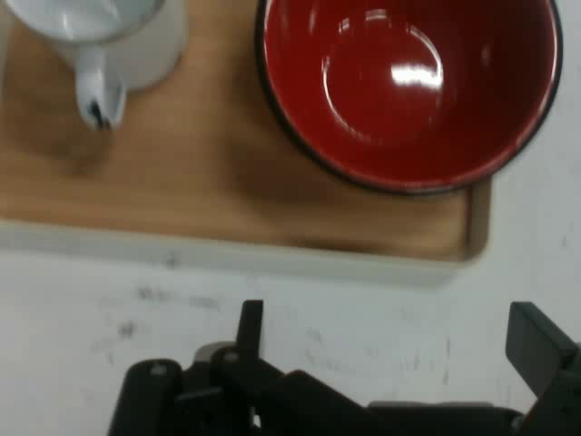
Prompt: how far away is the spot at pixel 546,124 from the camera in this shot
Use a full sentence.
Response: The spot at pixel 546,124 appears at a camera distance of 13.8in.

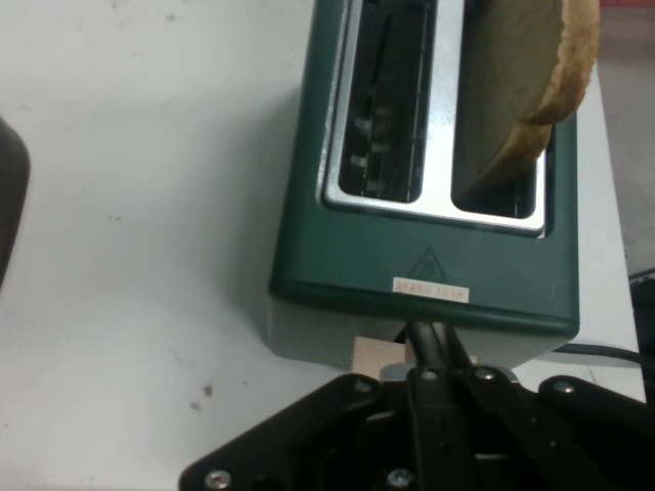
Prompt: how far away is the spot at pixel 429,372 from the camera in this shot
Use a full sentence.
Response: The spot at pixel 429,372 appears at a camera distance of 5.5in.

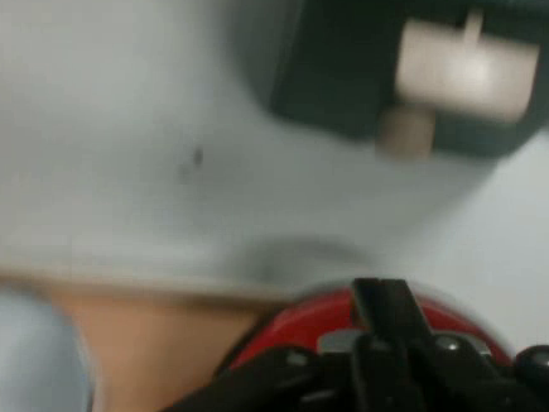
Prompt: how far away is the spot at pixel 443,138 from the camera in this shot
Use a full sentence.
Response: The spot at pixel 443,138 appears at a camera distance of 16.0in.

